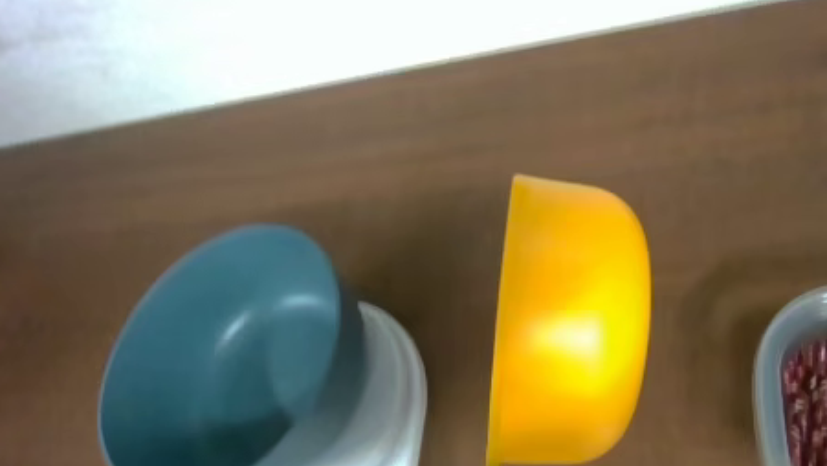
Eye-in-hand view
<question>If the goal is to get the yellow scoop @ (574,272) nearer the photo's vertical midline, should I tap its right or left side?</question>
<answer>Right</answer>
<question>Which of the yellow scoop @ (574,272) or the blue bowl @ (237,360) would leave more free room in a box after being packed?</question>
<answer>The yellow scoop</answer>
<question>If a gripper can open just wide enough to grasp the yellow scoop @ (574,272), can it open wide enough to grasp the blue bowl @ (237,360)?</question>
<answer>No</answer>
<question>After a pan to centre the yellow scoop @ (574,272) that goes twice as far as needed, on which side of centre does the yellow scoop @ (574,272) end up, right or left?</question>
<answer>Left</answer>
